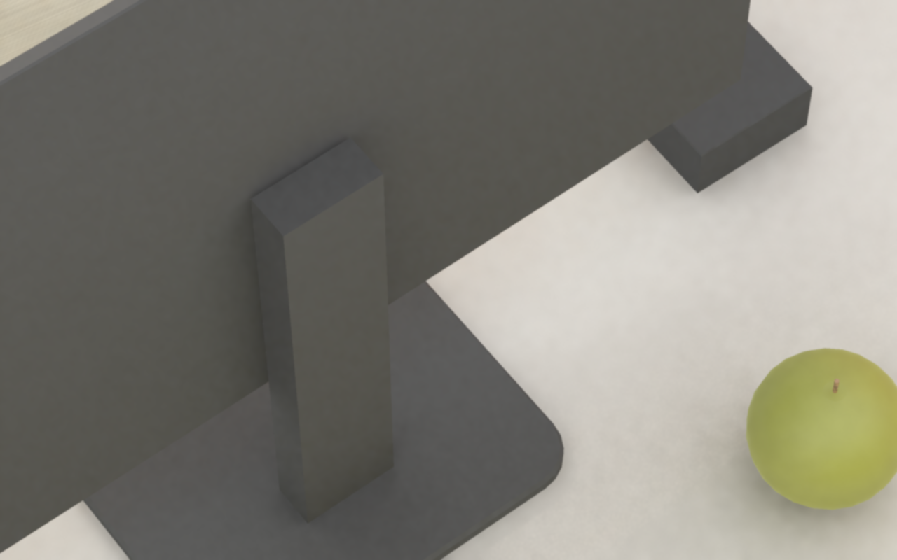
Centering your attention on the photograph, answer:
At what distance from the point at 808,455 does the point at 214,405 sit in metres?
0.300

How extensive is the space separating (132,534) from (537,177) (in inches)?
10.96

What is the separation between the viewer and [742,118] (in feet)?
5.738

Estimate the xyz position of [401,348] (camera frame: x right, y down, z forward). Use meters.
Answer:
(-0.025, 0.036, 1.704)

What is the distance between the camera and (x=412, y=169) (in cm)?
150.9

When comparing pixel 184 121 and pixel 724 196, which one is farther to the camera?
pixel 724 196

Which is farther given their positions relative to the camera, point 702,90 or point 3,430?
point 702,90

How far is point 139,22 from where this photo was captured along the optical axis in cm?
127.9

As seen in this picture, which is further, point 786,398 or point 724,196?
point 724,196

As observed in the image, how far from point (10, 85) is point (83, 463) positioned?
301 mm

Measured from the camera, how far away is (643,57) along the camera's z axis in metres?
1.578

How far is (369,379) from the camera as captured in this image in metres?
1.575

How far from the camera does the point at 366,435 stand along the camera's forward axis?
5.307ft

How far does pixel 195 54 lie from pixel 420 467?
1.321 feet

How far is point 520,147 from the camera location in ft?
5.127

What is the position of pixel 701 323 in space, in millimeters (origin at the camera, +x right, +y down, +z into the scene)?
(136, 23, 1723)

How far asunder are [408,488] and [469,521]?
1.46 inches

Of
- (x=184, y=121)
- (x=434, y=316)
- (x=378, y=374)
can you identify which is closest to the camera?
(x=184, y=121)

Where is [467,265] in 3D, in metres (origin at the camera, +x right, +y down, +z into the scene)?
(0.010, -0.008, 1.743)

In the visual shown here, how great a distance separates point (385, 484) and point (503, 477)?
2.40 inches

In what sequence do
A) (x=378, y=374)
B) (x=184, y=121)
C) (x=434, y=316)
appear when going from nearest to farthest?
(x=184, y=121) → (x=378, y=374) → (x=434, y=316)

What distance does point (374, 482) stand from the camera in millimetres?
1660

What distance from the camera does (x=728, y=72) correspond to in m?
1.650
